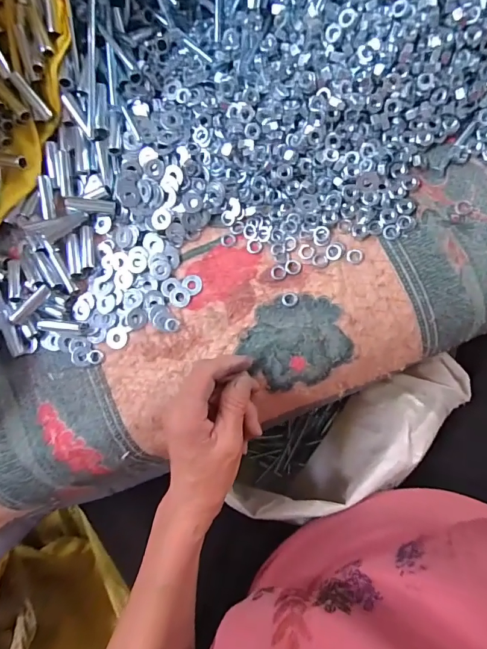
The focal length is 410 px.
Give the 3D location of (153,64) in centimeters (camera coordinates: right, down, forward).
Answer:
(-8.1, -23.6, 36.8)

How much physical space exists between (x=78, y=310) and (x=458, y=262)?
33.1cm

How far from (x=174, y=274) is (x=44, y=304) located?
0.397 ft

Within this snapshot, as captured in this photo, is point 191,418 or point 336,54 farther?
point 336,54

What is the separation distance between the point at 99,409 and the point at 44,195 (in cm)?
20.2

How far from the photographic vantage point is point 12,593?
23.42 inches

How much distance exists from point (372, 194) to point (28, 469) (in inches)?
14.84

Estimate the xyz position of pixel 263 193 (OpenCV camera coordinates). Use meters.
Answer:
(0.017, -0.116, 0.359)

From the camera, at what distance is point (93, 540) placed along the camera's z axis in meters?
0.751

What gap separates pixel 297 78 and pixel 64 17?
0.196 meters

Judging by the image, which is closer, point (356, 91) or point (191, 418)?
point (191, 418)

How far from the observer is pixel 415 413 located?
1.425ft

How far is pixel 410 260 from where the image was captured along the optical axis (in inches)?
13.35

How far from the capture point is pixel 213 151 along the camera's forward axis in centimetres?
35.4

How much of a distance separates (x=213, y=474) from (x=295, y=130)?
28.9 cm

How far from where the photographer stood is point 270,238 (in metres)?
0.362

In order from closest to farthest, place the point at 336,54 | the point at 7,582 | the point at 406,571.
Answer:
the point at 406,571 → the point at 336,54 → the point at 7,582

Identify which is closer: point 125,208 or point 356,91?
point 356,91

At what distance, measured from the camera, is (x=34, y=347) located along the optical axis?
14.44 inches

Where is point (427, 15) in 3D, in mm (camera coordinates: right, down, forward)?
(143, -240, 316)

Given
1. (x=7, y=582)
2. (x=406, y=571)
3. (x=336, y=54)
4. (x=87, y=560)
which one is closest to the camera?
(x=406, y=571)

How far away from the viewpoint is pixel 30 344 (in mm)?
366

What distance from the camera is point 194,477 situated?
304 mm
